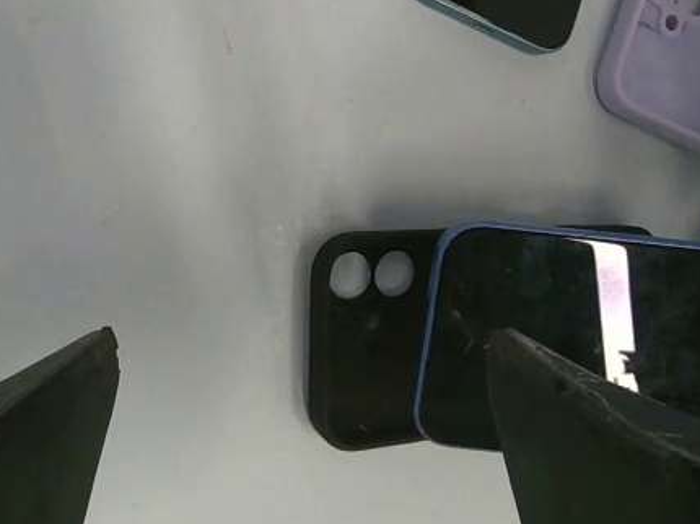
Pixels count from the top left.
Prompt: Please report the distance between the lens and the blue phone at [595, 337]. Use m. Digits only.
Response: 0.191

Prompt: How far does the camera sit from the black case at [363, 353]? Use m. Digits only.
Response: 0.223

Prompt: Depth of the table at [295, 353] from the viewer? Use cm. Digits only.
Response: 21.7

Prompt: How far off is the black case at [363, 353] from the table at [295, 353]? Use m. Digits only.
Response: 0.024

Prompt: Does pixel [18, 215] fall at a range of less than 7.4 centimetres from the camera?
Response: Nope

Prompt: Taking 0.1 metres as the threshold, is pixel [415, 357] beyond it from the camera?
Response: Yep

